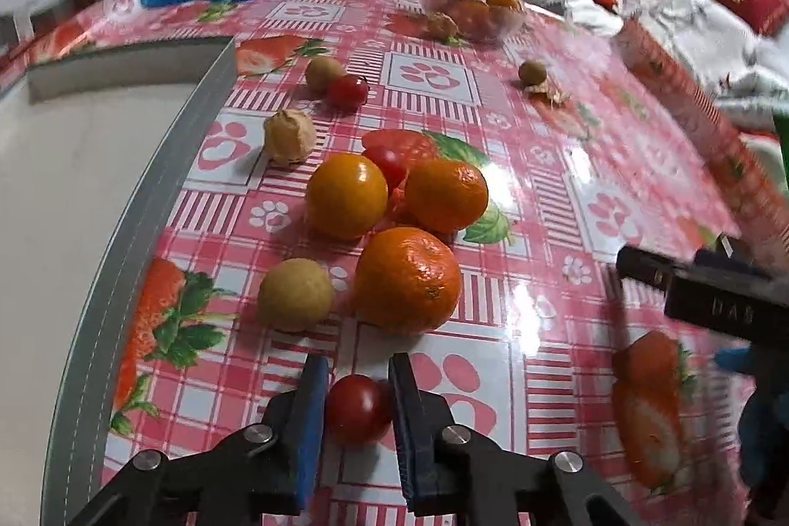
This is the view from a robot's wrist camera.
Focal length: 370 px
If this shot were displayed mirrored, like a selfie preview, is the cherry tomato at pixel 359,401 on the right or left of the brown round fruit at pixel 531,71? Right
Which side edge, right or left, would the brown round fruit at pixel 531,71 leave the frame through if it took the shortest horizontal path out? Right
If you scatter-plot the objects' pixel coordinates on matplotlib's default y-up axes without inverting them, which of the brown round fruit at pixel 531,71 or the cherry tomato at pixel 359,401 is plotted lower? The brown round fruit
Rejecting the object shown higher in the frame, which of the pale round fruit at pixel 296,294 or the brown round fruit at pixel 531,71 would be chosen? The pale round fruit
